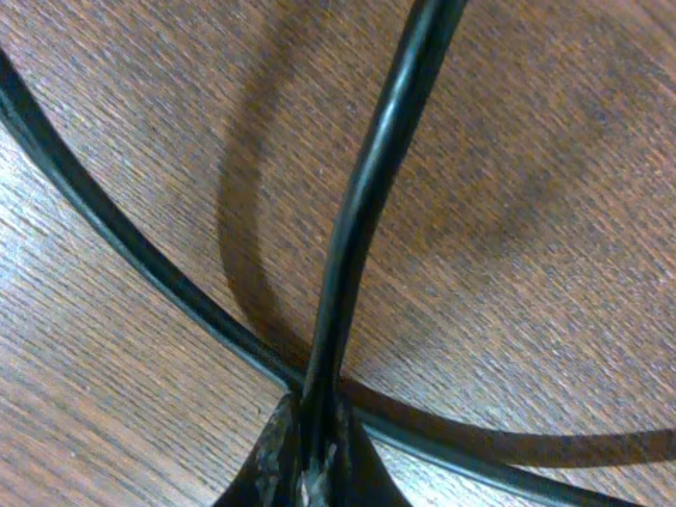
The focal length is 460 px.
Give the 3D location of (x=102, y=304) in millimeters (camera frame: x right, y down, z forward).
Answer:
(-53, 11, 100)

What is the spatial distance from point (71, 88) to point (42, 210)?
0.027 metres

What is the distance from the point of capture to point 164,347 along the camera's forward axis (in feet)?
0.331

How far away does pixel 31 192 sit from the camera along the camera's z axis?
0.095 m

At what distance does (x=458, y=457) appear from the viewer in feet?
0.332

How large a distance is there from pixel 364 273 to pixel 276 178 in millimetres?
27

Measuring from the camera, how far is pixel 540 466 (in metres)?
0.103

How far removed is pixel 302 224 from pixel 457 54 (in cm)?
4.4

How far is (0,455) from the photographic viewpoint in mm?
108

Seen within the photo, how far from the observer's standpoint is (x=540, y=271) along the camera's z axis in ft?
0.310

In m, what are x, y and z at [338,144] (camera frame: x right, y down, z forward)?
(0.000, -0.022, 0.091)

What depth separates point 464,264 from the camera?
0.311 ft

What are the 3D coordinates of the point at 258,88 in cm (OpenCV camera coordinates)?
(-1.6, -3.3, 9.0)

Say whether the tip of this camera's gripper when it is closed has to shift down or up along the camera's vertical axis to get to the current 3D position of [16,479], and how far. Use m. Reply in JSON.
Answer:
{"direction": "down", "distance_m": 0.021}

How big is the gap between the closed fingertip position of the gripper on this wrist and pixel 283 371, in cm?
1.3

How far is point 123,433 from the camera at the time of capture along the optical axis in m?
0.105

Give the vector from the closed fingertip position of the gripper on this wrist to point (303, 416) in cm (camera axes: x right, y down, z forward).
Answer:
(-0.3, -0.2, -0.4)

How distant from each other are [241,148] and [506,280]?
6.0 centimetres

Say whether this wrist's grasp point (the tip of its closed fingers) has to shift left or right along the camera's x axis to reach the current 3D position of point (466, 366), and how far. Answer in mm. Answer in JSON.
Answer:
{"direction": "right", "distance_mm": 31}

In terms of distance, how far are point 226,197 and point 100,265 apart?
0.032 m

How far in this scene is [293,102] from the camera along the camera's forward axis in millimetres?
90

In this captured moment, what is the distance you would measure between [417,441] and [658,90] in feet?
0.278
